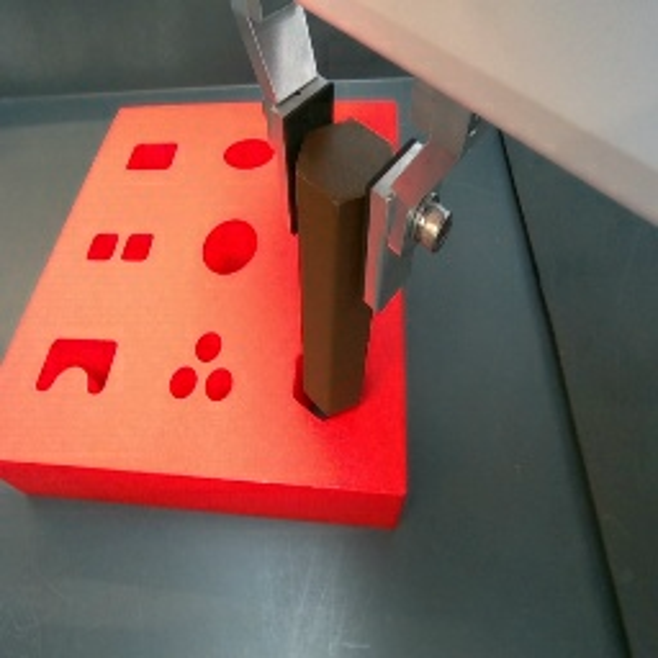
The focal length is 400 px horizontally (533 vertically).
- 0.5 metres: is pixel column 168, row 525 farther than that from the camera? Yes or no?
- No.
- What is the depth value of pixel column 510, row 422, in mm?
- That's 247 millimetres.
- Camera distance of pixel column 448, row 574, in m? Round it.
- About 0.21 metres from the camera.
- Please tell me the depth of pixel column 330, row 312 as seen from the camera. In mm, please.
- Approximately 151 millimetres.
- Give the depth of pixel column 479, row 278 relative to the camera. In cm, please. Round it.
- That's 30 centimetres.
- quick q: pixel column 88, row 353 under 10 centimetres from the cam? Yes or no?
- No.
